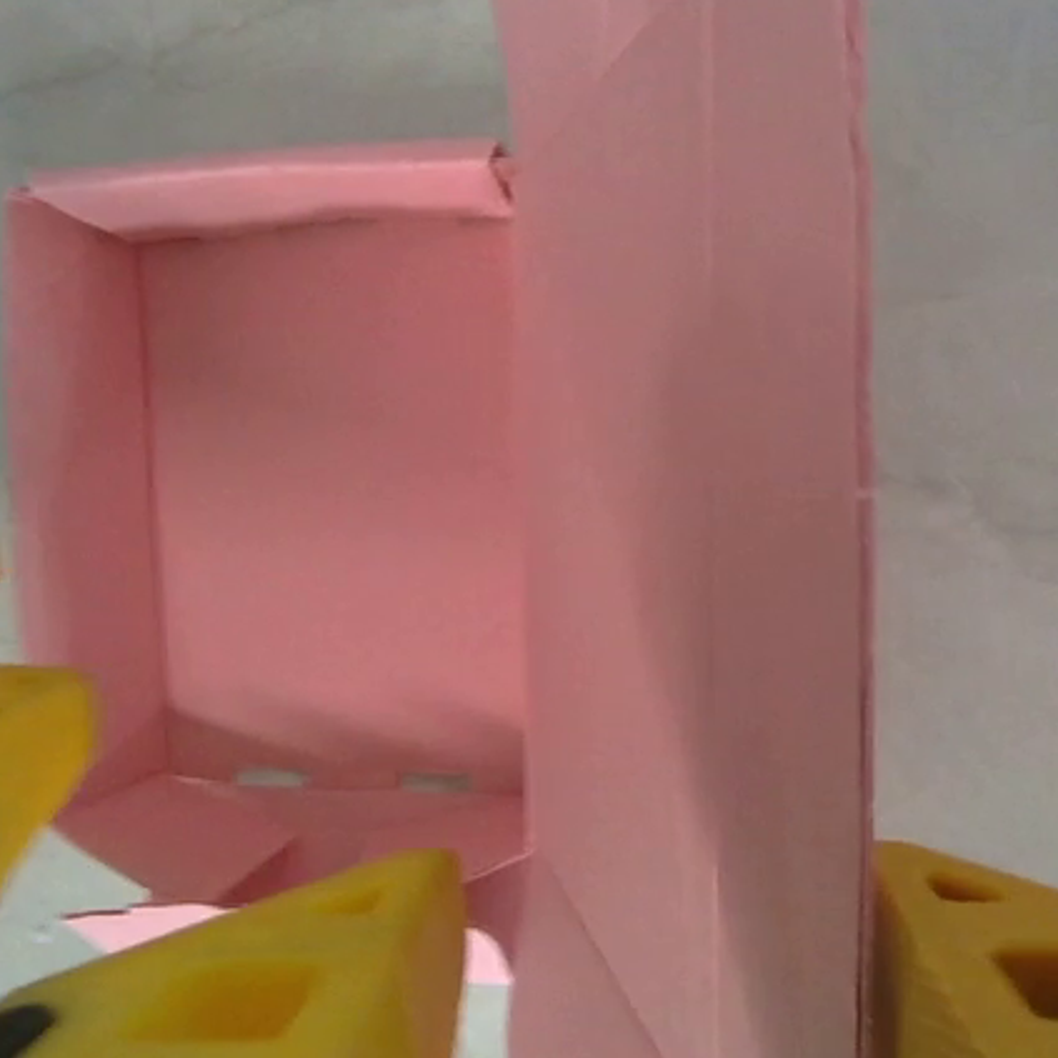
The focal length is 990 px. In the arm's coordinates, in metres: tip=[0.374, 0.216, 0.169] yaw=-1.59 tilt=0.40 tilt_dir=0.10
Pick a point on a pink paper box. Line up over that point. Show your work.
Pink paper box: at (443, 513)
Going straight down, the gripper lands at: (680, 635)
Offset right in the image: about -0.060 m
Offset up in the image: about 0.031 m
Image right, in the arm's axes = (cos(yaw), sin(yaw)) = (cos(-1.59), sin(-1.59)) = (-0.019, -1.000)
Image up, in the arm's axes = (-sin(yaw), cos(yaw)) = (1.000, -0.019)
Move = offset right * image right + offset up * image up = -0.060 * (-0.019, -1.000) + 0.031 * (1.000, -0.019) = (0.032, 0.059) m
Goal = tip + move = (0.374, 0.216) + (0.032, 0.059) = (0.406, 0.275) m
Distance to move = sqrt(0.032^2 + 0.059^2) = 0.067 m
Lined up already (within 0.02 m)? 0.067 >= 0.02, so no
